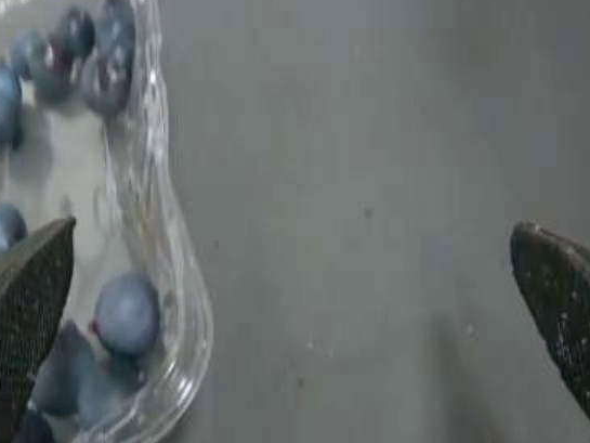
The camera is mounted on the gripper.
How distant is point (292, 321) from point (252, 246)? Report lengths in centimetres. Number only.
2.7

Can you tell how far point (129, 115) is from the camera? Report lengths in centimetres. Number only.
22.6

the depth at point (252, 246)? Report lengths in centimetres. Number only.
17.8

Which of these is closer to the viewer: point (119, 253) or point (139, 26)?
point (119, 253)

